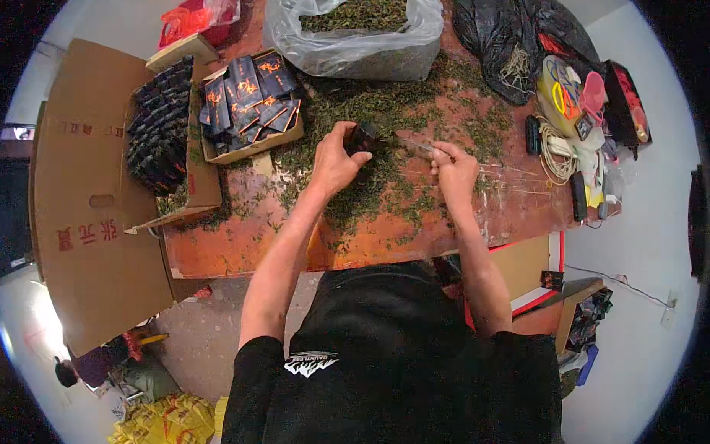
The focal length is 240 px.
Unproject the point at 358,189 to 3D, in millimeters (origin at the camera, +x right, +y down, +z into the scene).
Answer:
(8, -69, 491)

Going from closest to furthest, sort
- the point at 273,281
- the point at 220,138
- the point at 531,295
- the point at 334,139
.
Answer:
the point at 273,281, the point at 334,139, the point at 220,138, the point at 531,295

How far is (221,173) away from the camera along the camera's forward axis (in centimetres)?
48.3

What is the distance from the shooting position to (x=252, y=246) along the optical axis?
51.0cm

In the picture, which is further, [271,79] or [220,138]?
[220,138]

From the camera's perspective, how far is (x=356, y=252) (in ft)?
1.69

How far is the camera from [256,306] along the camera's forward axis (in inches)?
11.94

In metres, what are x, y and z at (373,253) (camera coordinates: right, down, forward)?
(0.041, 0.070, 0.515)

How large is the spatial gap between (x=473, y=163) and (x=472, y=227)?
4.20 inches

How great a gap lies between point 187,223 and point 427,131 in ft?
2.07

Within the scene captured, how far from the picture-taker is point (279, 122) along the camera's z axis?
1.290 feet

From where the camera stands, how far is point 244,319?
0.30 m

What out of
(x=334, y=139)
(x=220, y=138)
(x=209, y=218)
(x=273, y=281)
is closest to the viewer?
(x=273, y=281)

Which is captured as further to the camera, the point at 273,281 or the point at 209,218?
the point at 209,218

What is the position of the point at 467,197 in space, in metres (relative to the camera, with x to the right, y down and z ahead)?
(0.185, -0.040, 0.351)

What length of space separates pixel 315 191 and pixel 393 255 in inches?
9.63

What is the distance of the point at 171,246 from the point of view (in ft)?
1.66

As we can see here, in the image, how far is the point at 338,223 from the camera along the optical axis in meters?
0.50

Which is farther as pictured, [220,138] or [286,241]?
[220,138]

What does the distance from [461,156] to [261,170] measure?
40.6cm

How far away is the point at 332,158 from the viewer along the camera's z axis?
36.8cm

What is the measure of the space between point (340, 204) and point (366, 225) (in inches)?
2.82

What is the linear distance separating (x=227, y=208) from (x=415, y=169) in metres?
0.44
